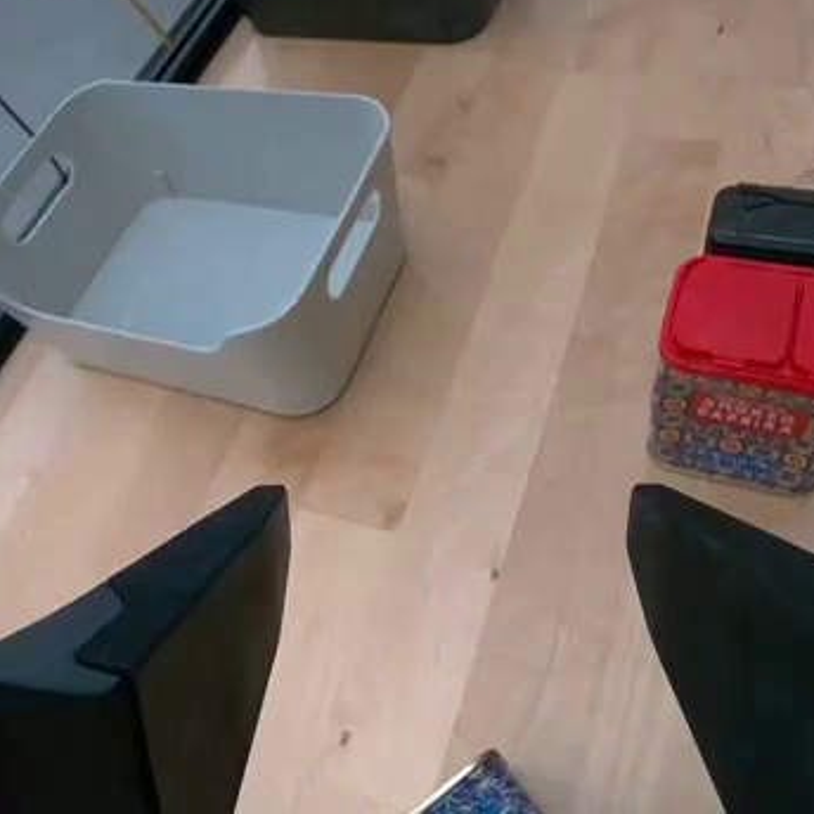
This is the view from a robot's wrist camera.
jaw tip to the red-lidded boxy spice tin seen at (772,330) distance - 0.18 meters.
